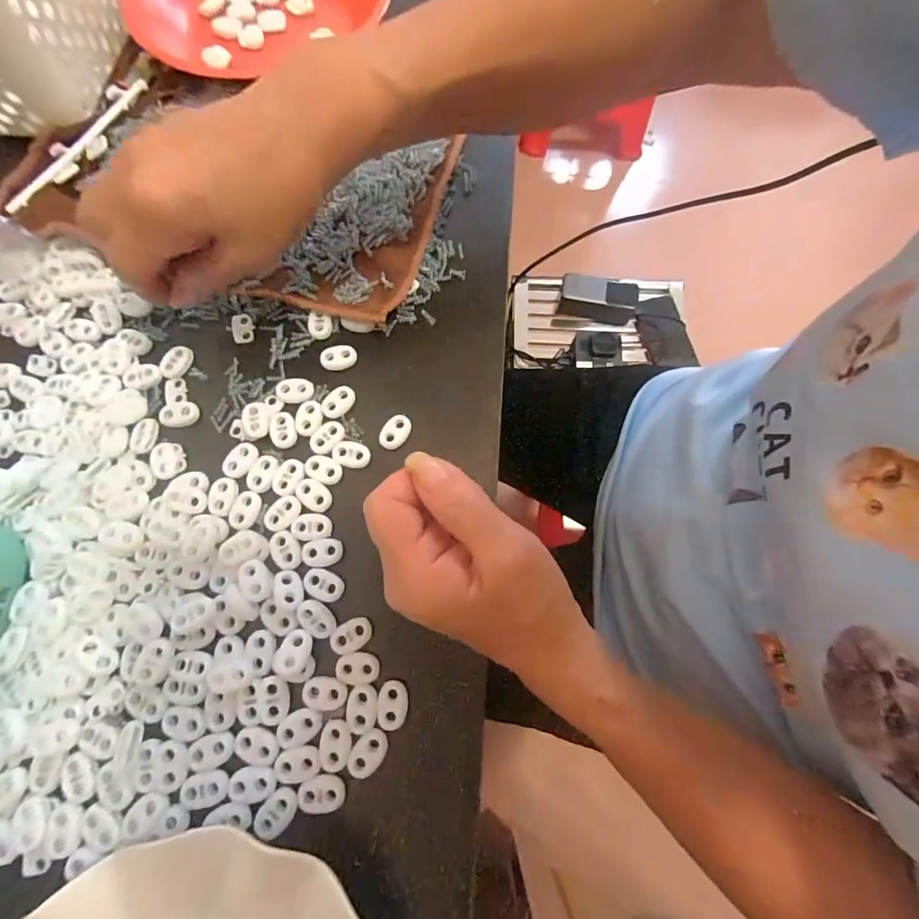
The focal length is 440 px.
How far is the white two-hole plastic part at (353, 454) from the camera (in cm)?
26.0
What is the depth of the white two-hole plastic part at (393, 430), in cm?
26.4
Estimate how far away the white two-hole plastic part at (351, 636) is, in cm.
23.2
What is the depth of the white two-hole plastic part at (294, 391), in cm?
27.3
